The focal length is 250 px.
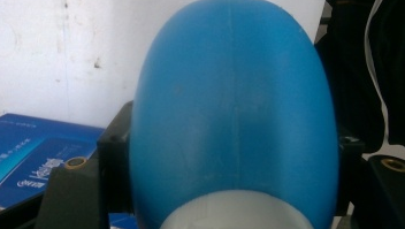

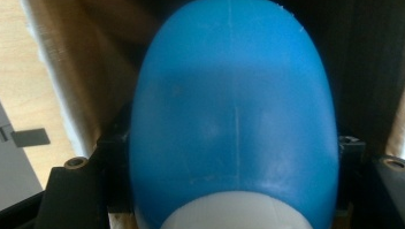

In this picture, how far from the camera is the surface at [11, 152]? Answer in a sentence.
The surface at [11, 152] appears at a camera distance of 111.9 cm.
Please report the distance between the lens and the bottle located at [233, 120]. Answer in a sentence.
The estimated depth of the bottle located at [233, 120] from the camera is 6.5 cm.
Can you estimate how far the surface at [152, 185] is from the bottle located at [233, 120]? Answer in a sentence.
The actual distance between the bottle located at [233, 120] and the surface at [152, 185] is close to 2.8 cm.
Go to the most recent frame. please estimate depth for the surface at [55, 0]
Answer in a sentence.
The camera is separated from the surface at [55, 0] by 6.7 cm.
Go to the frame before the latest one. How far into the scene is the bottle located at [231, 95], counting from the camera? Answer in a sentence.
The distance between the lens and the bottle located at [231, 95] is 6.6 cm.
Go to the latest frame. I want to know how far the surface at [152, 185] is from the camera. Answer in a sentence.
The surface at [152, 185] is at a depth of 6.6 cm.
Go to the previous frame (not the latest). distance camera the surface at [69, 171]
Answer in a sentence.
In camera coordinates, the surface at [69, 171] has a depth of 6.8 cm.
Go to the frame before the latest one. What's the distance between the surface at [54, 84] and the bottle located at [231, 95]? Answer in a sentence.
Taking depth into account, the surface at [54, 84] and the bottle located at [231, 95] are 32.2 cm apart.
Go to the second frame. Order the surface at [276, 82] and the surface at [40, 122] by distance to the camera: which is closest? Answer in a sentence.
For the surface at [276, 82] versus the surface at [40, 122], closer to the camera is the surface at [276, 82].
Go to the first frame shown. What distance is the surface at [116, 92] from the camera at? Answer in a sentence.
The distance from the camera to the surface at [116, 92] is 31.9 cm.
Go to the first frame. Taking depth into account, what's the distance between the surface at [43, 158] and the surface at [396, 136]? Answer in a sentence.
As the crow flies, the surface at [43, 158] to the surface at [396, 136] is 51.3 cm.
